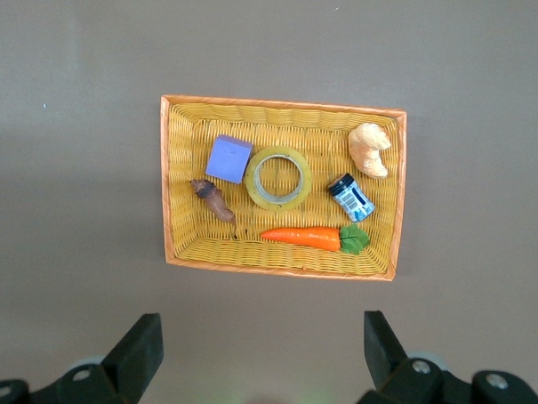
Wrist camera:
> Right or left: which way to slide the gripper toward the tray at (285, 104)? Answer in JSON.
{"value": "right"}
> How far must the end effector move forward until its tips are level with the tray at (285, 104), in cm? No need to be exact. Answer in JSON.
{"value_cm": 40}
> Find how much the tray at (285, 104) is above or below the end effector axis, per the wrist camera. I need it in cm. No need to be exact. Answer in JSON. Count down as positive.
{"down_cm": -15}
